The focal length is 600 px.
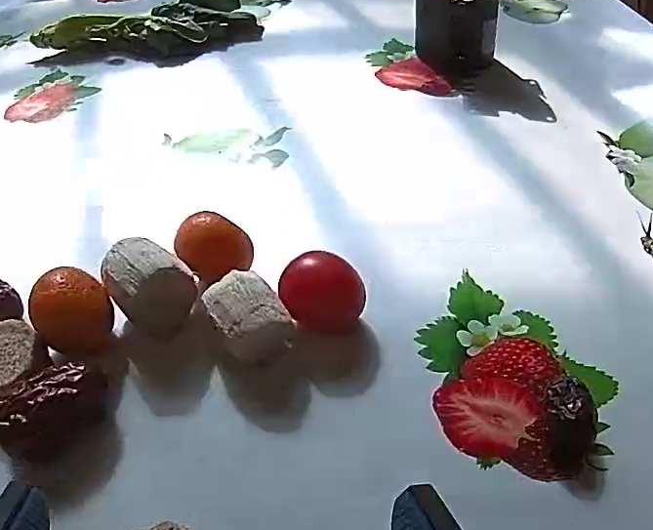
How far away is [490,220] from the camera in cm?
28.1

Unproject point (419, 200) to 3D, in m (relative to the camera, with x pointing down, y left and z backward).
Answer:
(-0.032, -0.046, -0.291)

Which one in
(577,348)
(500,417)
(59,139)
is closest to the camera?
(500,417)

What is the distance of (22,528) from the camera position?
3.40 inches

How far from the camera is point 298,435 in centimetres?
19.9

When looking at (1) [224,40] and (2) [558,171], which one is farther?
(1) [224,40]

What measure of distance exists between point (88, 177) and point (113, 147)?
0.098 ft

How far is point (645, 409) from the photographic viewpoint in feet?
0.664

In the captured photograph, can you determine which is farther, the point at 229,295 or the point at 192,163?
the point at 192,163

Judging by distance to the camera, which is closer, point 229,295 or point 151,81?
point 229,295

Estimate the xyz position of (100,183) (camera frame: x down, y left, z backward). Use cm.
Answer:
(-4.7, 12.2, -31.0)

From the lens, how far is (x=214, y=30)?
1.428ft

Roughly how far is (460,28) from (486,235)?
0.586 ft

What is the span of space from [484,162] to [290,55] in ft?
0.591

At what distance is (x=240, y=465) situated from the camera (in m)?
0.191

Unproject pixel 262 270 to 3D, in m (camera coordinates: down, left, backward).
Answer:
(0.003, 0.028, -0.258)

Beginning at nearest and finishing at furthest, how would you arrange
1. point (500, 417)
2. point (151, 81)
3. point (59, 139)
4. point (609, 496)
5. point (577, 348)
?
point (609, 496)
point (500, 417)
point (577, 348)
point (59, 139)
point (151, 81)

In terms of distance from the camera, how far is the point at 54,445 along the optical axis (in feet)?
0.612

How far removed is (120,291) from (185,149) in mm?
140

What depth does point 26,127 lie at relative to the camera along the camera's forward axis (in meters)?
0.368

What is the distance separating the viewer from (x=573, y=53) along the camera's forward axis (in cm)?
41.8

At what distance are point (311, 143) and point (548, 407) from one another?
19.8 cm

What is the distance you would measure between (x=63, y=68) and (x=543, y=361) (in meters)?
0.416
